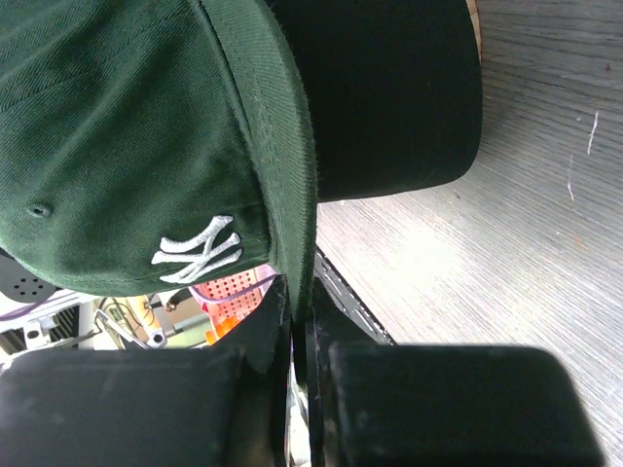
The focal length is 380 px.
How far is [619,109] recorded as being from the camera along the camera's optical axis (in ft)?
0.45

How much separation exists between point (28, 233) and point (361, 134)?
5.68 inches

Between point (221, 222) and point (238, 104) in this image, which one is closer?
point (238, 104)

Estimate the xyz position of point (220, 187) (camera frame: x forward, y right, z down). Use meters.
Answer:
(0.155, -0.035, -0.021)

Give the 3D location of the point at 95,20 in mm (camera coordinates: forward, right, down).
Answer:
(125, -69, -72)

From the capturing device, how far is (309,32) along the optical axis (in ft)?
0.50

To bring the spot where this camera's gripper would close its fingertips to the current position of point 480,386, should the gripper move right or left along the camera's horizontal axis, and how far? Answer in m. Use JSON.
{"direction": "right", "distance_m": 0.017}

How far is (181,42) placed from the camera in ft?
0.43

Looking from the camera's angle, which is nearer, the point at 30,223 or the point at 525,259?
the point at 30,223

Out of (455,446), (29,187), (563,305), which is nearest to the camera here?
(455,446)

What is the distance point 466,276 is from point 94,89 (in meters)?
0.23

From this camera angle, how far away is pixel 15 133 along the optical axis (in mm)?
129

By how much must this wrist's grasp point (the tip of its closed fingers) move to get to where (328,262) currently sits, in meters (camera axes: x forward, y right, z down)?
(0.354, 0.031, 0.014)

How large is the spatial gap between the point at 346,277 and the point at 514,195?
286 millimetres

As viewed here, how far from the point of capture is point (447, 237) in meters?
0.25

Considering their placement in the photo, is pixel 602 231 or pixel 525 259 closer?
pixel 602 231

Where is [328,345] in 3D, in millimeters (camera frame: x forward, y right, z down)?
(79, 5, 22)

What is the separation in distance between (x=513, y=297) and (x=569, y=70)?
0.401 feet

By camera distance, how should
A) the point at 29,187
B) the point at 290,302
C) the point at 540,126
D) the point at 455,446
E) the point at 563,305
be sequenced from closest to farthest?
1. the point at 455,446
2. the point at 290,302
3. the point at 29,187
4. the point at 540,126
5. the point at 563,305

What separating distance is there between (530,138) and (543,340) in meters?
0.11

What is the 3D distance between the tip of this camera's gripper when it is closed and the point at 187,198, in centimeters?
5.7

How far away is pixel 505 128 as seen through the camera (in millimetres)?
182

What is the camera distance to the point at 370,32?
15.8 cm

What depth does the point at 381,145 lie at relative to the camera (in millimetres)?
177

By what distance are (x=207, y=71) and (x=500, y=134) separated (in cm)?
14.0

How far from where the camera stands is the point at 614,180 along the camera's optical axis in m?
0.14

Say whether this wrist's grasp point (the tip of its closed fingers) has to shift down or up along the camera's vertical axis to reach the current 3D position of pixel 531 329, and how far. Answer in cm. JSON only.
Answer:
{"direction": "down", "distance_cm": 3.3}
